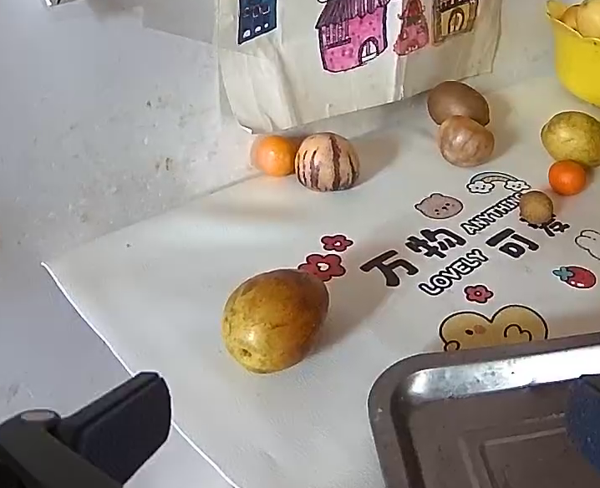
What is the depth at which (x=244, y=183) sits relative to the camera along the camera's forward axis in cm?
51.8

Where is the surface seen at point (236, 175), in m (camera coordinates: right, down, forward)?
(-0.054, -0.058, 0.522)

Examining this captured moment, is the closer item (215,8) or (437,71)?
(215,8)

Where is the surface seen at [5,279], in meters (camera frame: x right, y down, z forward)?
(-0.218, 0.027, 0.422)

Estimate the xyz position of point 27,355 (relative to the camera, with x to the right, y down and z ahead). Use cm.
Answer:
(-22.0, 8.9, 45.8)

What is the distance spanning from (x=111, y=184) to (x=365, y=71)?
0.251 metres

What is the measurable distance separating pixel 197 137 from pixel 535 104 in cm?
40.4

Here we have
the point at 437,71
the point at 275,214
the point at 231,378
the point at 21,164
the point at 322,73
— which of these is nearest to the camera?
the point at 231,378

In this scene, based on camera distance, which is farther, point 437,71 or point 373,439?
point 437,71

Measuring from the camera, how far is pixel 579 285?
0.405 metres

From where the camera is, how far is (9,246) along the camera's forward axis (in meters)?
0.413

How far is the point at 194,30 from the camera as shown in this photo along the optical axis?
435mm

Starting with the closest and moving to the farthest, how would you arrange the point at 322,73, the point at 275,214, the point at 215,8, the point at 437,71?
the point at 215,8, the point at 275,214, the point at 322,73, the point at 437,71

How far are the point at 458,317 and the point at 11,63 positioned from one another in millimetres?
332

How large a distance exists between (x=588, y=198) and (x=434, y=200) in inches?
5.62

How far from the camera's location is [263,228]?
0.467 meters

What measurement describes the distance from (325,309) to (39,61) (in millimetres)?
244

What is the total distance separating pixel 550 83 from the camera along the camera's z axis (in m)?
0.722

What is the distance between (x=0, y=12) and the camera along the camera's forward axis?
1.107ft

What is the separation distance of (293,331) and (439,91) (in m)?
0.367

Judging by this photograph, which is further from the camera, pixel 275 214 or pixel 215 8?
pixel 275 214

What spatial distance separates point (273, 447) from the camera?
0.303 m

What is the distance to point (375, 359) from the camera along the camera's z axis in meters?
0.354
